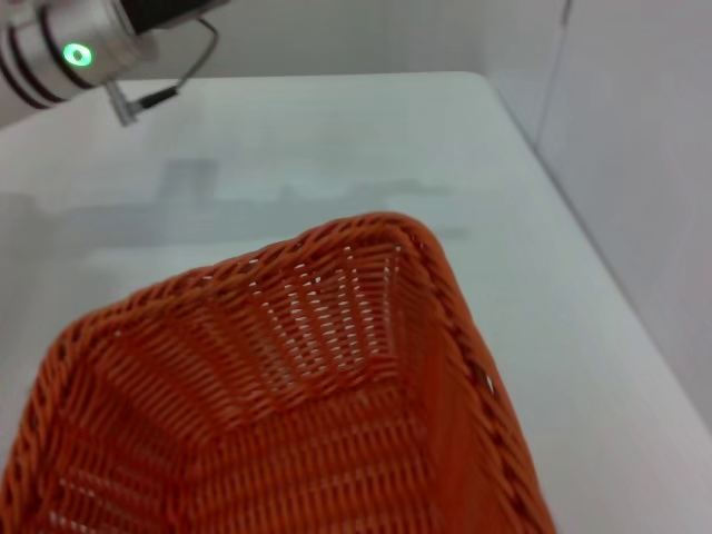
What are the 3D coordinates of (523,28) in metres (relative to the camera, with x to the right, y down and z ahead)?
(0.157, -0.236, 0.668)

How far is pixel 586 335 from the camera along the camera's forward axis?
482 mm

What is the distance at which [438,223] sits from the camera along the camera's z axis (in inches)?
22.84

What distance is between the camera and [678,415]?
1.409 ft

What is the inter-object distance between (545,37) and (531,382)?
0.34 metres

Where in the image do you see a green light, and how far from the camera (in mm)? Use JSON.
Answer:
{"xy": [67, 57], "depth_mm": 452}

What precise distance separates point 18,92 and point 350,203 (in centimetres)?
27.1

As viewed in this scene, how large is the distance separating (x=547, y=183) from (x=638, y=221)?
0.15 meters

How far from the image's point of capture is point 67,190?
24.39 inches

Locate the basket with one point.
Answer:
(335,323)

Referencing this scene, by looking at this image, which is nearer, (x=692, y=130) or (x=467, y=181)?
(x=692, y=130)

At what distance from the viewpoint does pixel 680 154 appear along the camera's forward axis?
42.8cm

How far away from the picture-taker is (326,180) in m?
0.63

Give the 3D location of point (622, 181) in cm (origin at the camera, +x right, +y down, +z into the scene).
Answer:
(19.1, -6.4, 50.1)

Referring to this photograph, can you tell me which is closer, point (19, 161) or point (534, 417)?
point (534, 417)

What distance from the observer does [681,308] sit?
1.442ft

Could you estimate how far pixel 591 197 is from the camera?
1.814ft

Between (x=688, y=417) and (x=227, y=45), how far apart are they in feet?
2.22
